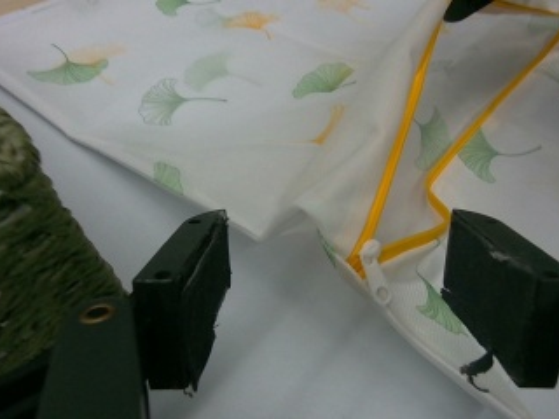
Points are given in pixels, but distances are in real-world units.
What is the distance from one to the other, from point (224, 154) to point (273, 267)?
89mm

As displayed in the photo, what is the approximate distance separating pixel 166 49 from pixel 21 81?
108mm

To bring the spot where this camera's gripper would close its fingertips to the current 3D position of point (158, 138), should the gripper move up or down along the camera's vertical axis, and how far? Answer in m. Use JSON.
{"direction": "up", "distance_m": 0.055}

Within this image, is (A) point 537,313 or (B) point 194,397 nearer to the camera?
(A) point 537,313

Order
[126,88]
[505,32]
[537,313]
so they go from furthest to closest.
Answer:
[505,32]
[126,88]
[537,313]

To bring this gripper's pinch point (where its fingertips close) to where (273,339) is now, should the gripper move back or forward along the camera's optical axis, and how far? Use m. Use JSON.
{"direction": "forward", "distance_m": 0.069}

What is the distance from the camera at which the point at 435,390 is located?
0.167 metres

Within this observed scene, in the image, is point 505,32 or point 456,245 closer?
point 456,245

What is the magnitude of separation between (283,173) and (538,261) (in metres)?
0.183

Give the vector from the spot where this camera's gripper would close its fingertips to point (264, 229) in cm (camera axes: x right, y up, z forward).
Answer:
(-2.7, -0.4, 10.2)

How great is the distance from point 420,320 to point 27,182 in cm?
17.1

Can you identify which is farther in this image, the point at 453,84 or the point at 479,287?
the point at 453,84

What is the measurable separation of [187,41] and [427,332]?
0.298m

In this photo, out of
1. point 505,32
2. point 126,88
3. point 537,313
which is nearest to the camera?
point 537,313

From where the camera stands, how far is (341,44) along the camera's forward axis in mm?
339

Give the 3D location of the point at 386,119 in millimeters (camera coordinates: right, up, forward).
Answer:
(52, 44, 180)

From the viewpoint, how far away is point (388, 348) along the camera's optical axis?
0.179m

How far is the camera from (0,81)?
289mm

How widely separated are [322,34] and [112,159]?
0.723ft

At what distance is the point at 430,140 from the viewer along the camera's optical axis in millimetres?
263

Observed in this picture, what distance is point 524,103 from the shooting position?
0.287 m

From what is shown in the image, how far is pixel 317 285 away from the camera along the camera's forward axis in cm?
19.8

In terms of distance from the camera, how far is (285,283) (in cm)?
19.9

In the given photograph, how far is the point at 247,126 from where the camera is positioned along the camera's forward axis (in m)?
0.269

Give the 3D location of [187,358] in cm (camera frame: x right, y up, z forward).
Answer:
(-1.7, -2.9, 7.4)

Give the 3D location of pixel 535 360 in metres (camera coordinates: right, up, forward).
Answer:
(0.048, -0.028, 0.067)

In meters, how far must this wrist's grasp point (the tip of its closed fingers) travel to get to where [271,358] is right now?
0.091
